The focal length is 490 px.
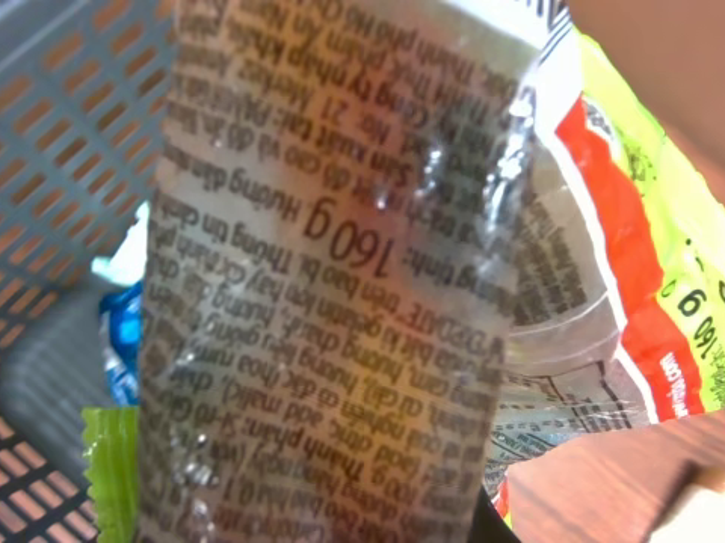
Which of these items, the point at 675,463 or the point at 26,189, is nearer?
the point at 26,189

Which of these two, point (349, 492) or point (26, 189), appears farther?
point (26, 189)

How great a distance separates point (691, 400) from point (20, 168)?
1.174 ft

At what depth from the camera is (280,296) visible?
0.198 feet

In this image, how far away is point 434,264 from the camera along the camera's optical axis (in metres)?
0.061

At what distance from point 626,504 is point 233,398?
22.42 inches

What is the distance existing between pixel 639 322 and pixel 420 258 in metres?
0.049

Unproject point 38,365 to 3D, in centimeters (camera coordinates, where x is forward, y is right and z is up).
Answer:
(42.6, -28.3, -8.2)

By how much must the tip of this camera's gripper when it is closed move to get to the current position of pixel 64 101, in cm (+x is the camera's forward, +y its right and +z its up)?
(19.8, -17.9, 13.6)

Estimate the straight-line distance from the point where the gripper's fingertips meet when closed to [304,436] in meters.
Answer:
0.036

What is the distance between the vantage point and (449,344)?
62 millimetres

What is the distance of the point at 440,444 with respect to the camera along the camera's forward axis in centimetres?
6.3

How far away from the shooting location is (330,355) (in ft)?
0.201

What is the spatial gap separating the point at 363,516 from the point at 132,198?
41.1cm

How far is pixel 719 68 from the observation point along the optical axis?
20.29 inches

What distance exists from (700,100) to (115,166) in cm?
61.4

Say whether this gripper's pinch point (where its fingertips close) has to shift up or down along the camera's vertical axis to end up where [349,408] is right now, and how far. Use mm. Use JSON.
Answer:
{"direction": "up", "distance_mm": 17}

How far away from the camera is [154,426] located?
6.6 centimetres

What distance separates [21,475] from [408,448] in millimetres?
419

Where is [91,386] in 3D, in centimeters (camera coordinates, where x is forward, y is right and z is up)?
(42.9, -23.8, -10.1)

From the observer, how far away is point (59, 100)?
29.0 centimetres

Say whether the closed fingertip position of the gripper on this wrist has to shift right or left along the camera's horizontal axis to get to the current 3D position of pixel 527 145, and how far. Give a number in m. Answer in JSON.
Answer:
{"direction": "right", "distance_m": 0.021}

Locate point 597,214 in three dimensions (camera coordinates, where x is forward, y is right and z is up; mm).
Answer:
(73, 35, 8)

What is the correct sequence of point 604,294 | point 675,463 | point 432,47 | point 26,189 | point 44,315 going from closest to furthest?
point 432,47 → point 604,294 → point 26,189 → point 44,315 → point 675,463

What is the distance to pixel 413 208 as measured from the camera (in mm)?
60

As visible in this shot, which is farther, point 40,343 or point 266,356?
point 40,343

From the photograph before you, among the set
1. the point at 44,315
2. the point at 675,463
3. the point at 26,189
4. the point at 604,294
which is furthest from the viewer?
the point at 675,463
